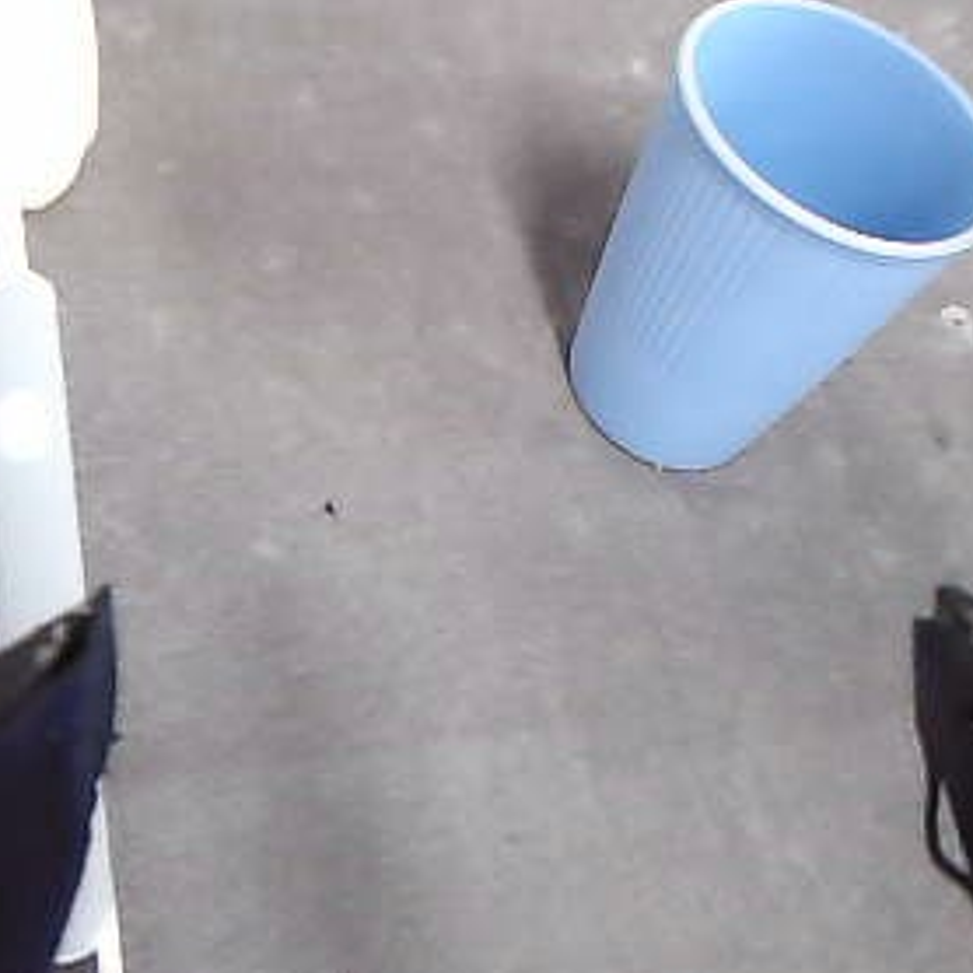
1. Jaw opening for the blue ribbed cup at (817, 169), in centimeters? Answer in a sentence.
The true width of the blue ribbed cup at (817, 169) is 6.9 cm.
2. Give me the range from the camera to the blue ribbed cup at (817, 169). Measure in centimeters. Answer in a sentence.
In this image, the depth of the blue ribbed cup at (817, 169) is roughly 41.5 cm.
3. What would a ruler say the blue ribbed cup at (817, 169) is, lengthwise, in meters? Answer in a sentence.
The estimated length of the blue ribbed cup at (817, 169) is 0.119 m.
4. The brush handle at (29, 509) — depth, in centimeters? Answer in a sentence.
The range from the camera to the brush handle at (29, 509) is 33.0 cm.
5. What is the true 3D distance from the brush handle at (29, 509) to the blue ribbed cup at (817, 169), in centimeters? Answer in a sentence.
Going straight from the brush handle at (29, 509) to the blue ribbed cup at (817, 169) covers 21.4 cm.
